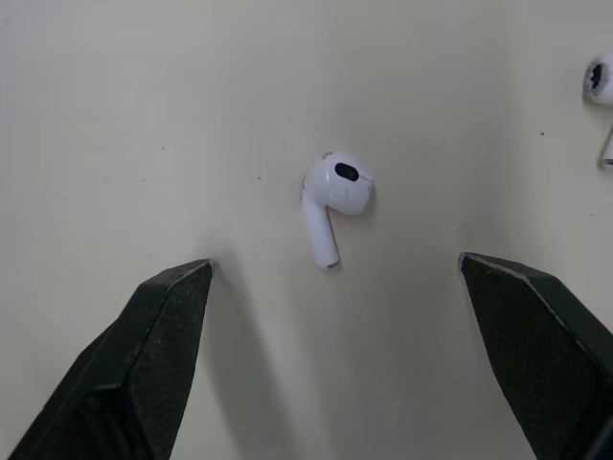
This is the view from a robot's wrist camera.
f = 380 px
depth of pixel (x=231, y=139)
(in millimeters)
Approximately 96mm.

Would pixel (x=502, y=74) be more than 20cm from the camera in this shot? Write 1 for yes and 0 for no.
0

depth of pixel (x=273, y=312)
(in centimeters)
Approximately 10.5cm.

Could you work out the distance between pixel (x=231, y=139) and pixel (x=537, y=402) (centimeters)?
Approximately 8.8cm.

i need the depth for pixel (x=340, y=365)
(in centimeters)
Approximately 10.7cm.

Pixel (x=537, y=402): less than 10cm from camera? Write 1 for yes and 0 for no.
1

